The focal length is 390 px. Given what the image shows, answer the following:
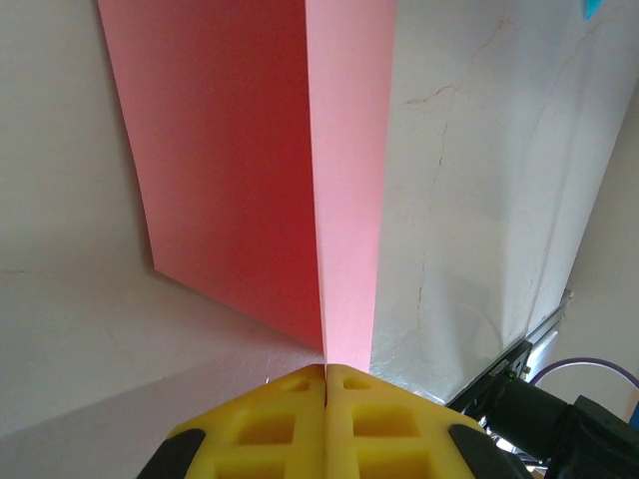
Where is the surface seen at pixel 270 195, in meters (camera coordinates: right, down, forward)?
(-0.009, -0.008, 0.074)

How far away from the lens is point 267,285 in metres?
0.084

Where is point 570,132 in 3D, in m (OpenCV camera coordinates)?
(0.217, -0.092, 0.336)

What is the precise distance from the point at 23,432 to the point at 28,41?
0.086 m

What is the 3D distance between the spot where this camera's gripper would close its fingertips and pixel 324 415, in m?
0.026

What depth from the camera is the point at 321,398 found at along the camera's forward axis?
0.074m

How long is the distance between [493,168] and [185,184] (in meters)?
0.211

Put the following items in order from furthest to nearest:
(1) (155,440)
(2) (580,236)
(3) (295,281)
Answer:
(2) (580,236)
(1) (155,440)
(3) (295,281)

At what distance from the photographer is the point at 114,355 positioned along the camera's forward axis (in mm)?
102

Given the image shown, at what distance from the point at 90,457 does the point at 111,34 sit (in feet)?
0.350

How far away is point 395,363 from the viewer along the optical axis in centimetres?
22.7

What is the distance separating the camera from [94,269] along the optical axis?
0.302ft

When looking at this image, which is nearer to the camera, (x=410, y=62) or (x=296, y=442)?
(x=296, y=442)

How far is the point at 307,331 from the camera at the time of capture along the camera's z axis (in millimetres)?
85

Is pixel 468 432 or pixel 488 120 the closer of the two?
pixel 468 432

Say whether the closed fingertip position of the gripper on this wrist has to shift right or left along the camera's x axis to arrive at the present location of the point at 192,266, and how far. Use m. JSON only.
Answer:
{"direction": "left", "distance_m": 0.032}

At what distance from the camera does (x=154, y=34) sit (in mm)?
72

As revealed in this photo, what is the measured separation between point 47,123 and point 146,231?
32 mm

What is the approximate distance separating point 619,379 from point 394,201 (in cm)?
63.7

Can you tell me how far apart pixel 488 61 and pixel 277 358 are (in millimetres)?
175

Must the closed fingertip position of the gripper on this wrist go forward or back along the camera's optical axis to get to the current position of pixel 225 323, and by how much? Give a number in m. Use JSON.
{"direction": "forward", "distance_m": 0.032}

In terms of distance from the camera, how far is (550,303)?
1.666ft

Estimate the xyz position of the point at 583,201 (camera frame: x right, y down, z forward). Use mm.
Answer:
(311, -45, 459)

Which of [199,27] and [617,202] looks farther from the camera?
[617,202]

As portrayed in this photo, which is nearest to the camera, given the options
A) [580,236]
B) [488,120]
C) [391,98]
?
[391,98]

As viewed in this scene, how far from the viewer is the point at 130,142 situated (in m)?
0.087

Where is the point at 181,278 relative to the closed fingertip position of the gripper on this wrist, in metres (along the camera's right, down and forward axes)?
(-0.036, -0.025, 0.003)
